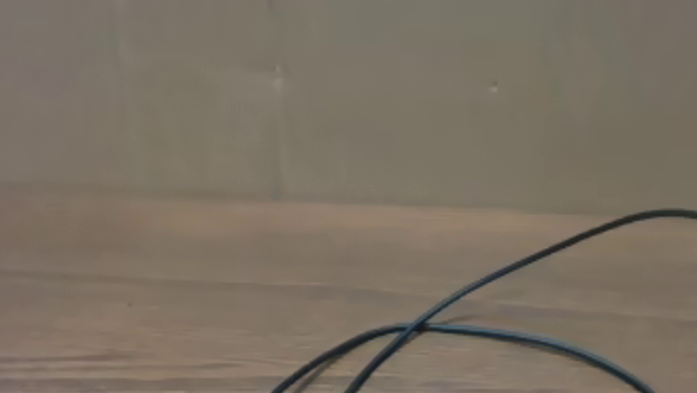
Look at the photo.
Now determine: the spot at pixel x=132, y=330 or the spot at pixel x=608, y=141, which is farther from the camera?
I'd go with the spot at pixel x=608, y=141.

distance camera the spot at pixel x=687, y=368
That's 404 mm.

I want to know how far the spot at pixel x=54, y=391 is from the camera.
Its depth is about 406 mm.

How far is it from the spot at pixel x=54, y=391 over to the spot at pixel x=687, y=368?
Just about 377 mm.

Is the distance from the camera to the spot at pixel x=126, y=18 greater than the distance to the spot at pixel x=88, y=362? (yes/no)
yes

